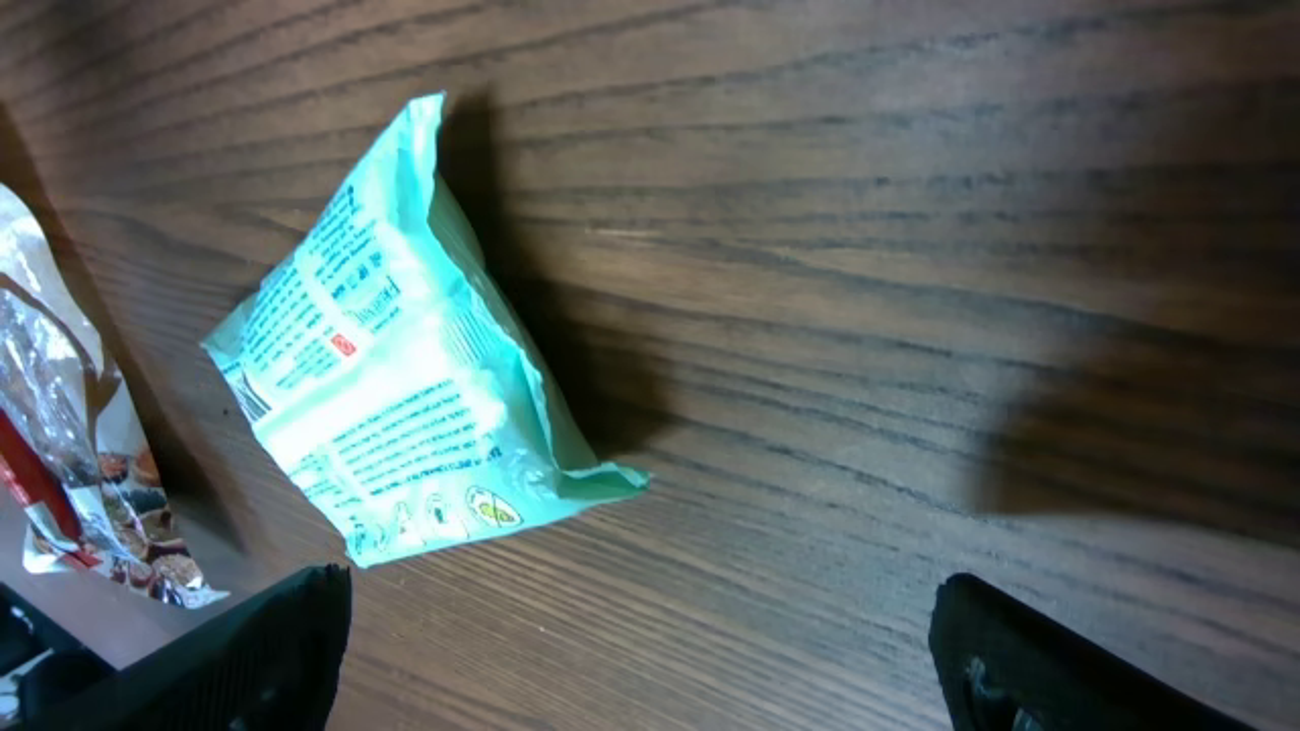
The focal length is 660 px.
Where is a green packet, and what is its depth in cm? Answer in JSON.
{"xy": [376, 358], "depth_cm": 12.9}
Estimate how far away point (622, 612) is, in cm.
16.4
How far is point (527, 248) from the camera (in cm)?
12.8
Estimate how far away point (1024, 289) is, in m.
0.09
